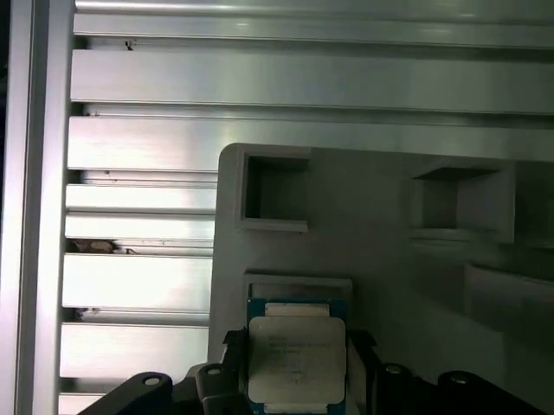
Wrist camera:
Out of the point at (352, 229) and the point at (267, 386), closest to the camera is the point at (267, 386).
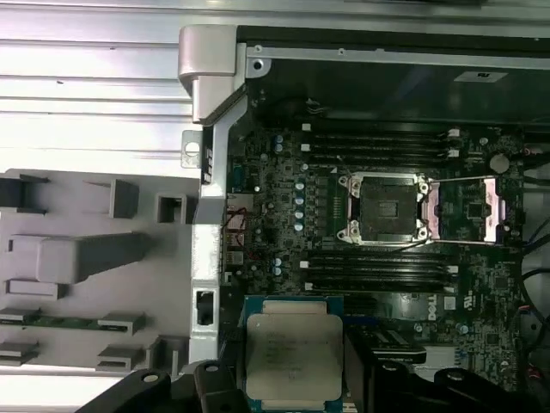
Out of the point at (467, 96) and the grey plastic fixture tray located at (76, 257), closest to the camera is the grey plastic fixture tray located at (76, 257).
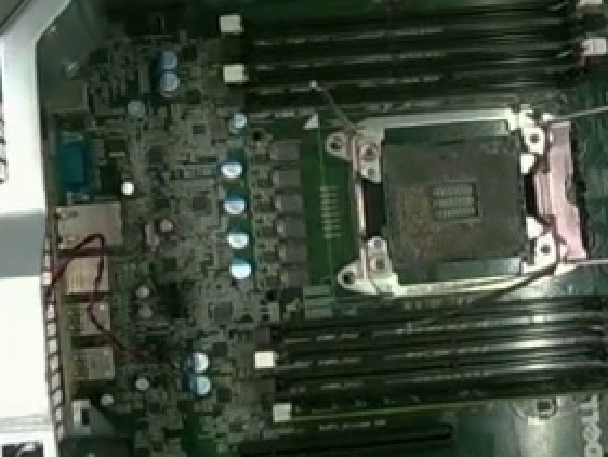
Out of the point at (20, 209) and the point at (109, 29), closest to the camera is the point at (20, 209).
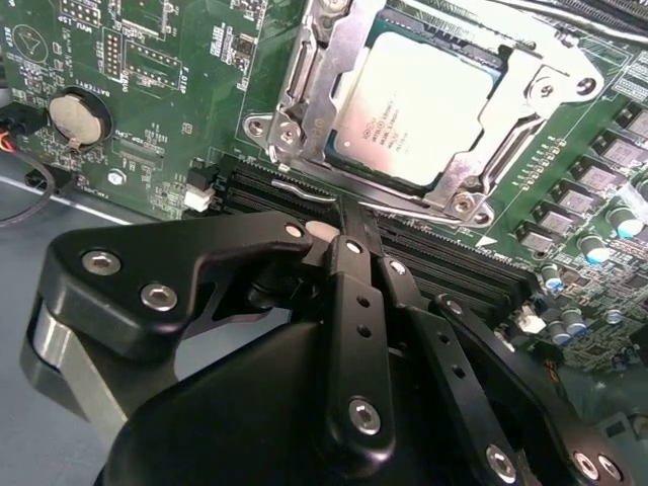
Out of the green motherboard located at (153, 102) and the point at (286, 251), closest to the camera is the point at (286, 251).
